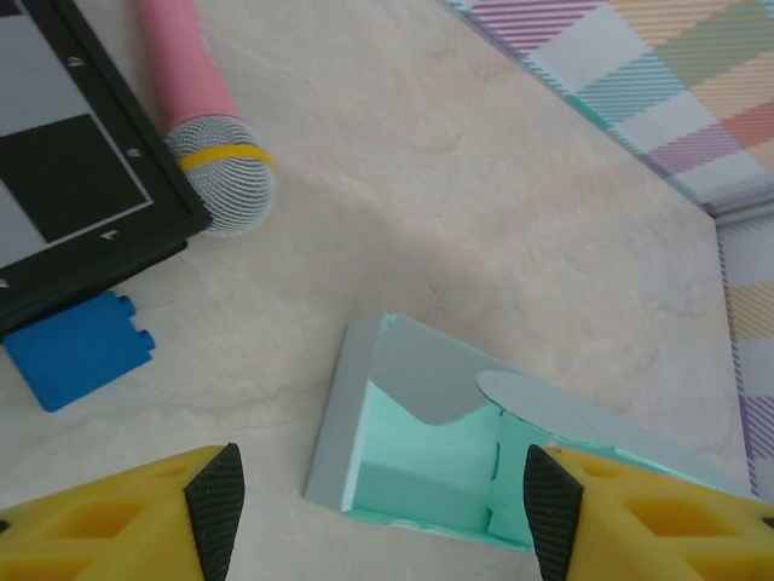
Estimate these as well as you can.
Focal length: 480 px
1. How much does the wrist need to advance for the fingertips to be even with the paper box located at (448, 437), in cm? Number only.
17.6
2. Relative to the gripper, is the paper box located at (448, 437) on the left? (yes/no)
no
